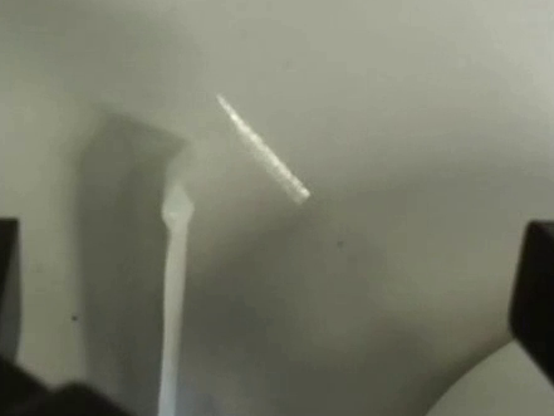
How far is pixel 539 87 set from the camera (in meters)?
0.22

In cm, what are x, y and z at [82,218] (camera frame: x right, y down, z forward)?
(-4.2, 0.2, 19.7)

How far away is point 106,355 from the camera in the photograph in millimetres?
221

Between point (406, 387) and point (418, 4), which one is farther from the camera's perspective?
point (406, 387)

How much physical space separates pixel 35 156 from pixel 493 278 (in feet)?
0.40

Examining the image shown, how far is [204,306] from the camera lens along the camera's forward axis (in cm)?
22.2

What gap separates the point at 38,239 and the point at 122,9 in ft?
0.18

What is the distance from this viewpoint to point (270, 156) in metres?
0.20

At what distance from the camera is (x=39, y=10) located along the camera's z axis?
0.17m

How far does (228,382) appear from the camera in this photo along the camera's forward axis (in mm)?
239

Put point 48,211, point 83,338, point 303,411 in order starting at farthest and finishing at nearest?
point 303,411, point 83,338, point 48,211

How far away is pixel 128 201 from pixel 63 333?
0.04 meters

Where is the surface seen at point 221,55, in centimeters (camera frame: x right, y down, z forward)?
(-1.1, -3.1, 18.6)

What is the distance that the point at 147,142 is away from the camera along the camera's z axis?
192 mm

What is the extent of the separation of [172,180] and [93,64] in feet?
0.11

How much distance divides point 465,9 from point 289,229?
6.1 centimetres

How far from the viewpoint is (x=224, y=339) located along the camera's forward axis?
23.0 centimetres

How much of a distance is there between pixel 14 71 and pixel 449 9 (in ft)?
0.29

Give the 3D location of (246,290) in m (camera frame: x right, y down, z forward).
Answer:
(-0.008, 0.020, 0.223)

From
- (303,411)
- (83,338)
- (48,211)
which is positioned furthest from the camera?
(303,411)

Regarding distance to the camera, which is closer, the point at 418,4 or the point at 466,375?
the point at 418,4

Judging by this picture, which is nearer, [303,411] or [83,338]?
[83,338]

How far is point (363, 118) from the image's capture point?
0.21 m
